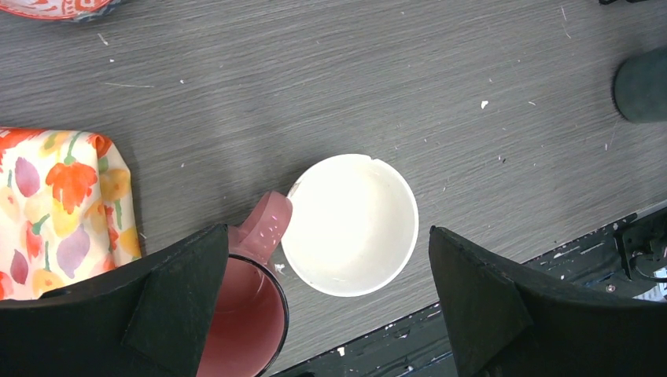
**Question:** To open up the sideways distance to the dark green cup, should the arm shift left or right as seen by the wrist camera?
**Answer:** left

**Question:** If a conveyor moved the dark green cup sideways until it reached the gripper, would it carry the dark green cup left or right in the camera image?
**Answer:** left

